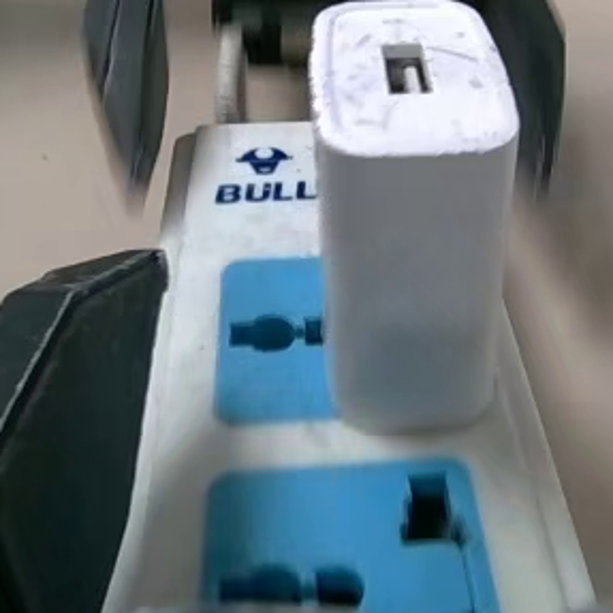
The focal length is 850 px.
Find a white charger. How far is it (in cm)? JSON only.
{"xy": [415, 109], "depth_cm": 8.9}
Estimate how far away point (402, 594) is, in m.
0.086
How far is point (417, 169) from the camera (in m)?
0.084
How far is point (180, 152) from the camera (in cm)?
15.6
